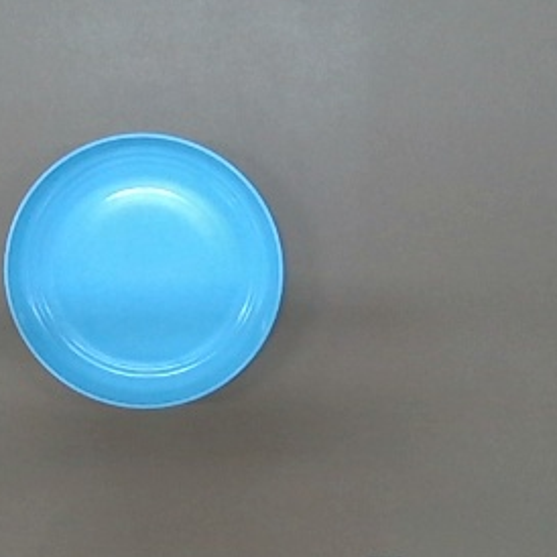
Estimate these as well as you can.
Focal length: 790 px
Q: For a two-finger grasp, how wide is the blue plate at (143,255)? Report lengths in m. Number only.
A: 0.195
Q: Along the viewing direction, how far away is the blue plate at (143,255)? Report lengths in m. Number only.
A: 0.573
